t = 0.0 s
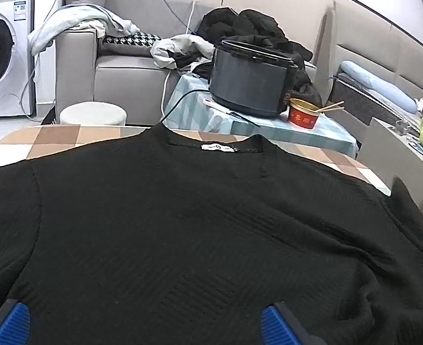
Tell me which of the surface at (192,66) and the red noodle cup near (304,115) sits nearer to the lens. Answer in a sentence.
Between the surface at (192,66) and the red noodle cup near (304,115), the one that comes first in depth is the red noodle cup near (304,115).

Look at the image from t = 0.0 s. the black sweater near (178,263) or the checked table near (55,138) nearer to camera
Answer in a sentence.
Out of the black sweater near (178,263) and the checked table near (55,138), closest to the camera is the black sweater.

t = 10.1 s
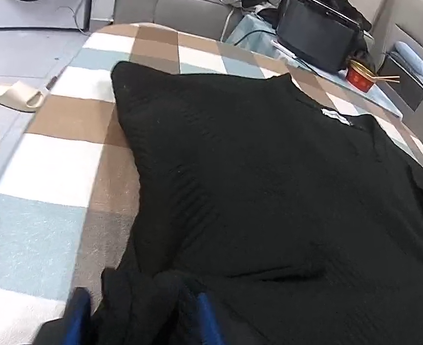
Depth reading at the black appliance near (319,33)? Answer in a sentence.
The photo places the black appliance near (319,33) at a depth of 86.7 cm.

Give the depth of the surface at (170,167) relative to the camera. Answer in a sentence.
The z-distance from the camera to the surface at (170,167) is 19.1 cm.

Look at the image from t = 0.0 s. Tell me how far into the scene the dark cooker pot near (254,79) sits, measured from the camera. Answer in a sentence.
Relative to the camera, the dark cooker pot near (254,79) sits at a depth of 84.2 cm.

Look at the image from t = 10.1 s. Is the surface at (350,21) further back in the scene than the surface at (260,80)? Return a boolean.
True

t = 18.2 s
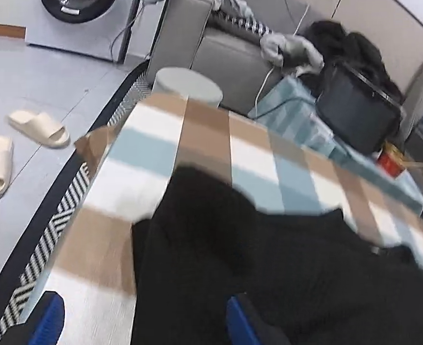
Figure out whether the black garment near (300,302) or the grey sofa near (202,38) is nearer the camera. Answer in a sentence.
Of the grey sofa near (202,38) and the black garment near (300,302), the one in front from the camera's view is the black garment.

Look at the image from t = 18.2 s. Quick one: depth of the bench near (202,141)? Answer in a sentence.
Along the camera's viewing axis, the bench near (202,141) is 35.4 cm out.

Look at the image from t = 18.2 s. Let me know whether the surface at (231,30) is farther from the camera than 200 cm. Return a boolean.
False

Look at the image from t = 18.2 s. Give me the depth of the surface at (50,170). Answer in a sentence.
The surface at (50,170) has a depth from the camera of 82.2 cm.

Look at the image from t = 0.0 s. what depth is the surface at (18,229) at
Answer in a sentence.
Seen from the camera, the surface at (18,229) lies at a depth of 21.1 cm.

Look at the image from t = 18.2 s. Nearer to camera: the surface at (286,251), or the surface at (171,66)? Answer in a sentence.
Looking at the surface at (286,251) and the surface at (171,66), what sits nearer the lens is the surface at (286,251).

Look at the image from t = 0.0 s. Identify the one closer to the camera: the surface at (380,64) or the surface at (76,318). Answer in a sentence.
Of the surface at (380,64) and the surface at (76,318), nearest the camera position is the surface at (76,318).

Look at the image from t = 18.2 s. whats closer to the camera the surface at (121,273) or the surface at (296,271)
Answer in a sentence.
Looking at the surface at (121,273) and the surface at (296,271), what sits nearer the lens is the surface at (121,273).

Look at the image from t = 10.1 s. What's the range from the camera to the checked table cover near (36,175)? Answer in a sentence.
Relative to the camera, the checked table cover near (36,175) sits at a depth of 18.1 cm.

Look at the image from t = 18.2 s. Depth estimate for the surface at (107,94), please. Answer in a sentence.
The surface at (107,94) lies at roughly 129.3 cm from the camera.

